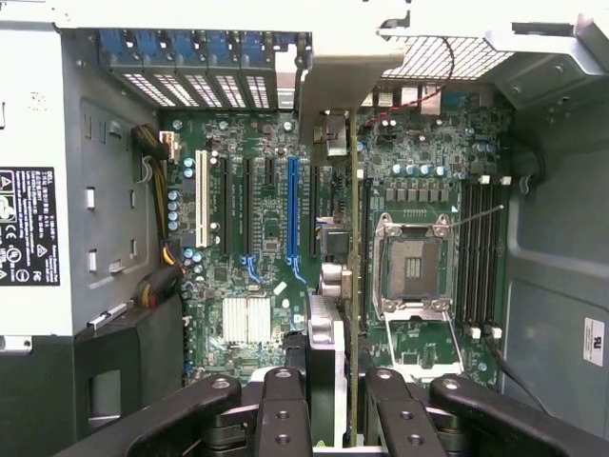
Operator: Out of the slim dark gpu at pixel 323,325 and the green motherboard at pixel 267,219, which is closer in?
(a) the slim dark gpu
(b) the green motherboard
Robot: a
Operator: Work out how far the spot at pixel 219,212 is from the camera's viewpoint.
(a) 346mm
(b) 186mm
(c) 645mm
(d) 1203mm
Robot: a
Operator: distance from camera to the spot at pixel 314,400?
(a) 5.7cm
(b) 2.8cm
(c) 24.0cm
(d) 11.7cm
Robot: d
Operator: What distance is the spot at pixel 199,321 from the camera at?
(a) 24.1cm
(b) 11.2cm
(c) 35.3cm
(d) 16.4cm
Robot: c
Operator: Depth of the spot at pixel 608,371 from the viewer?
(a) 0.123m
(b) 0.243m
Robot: b
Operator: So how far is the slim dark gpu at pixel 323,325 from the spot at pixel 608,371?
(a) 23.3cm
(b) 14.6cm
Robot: a
